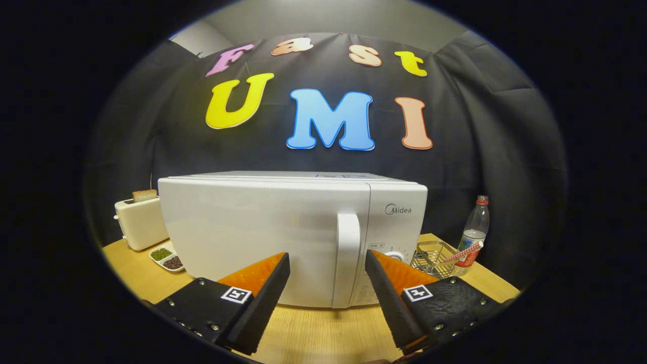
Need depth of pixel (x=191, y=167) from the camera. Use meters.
Roughly 0.542m
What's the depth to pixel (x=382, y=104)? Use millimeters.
Roughly 582mm
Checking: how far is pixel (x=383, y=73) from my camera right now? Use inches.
Roughly 22.8in
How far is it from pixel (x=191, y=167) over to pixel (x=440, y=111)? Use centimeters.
Roughly 119.4cm
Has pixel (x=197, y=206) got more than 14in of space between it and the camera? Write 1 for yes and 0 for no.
0
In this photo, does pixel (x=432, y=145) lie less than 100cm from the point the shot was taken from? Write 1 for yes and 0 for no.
1
